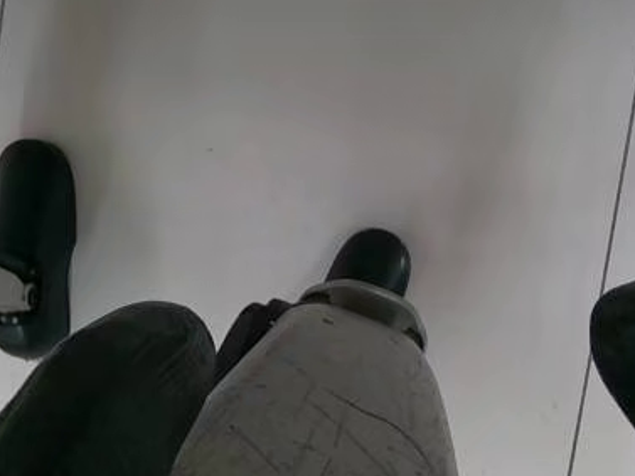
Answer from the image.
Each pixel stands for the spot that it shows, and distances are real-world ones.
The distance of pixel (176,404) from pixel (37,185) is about 542 mm.
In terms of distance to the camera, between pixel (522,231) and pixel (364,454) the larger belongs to pixel (522,231).
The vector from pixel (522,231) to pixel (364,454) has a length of 478 mm.
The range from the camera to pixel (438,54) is 573 mm.
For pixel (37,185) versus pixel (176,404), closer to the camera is pixel (176,404).
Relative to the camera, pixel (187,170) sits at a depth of 593 mm.
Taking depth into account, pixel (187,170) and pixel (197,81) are 77 mm apart.
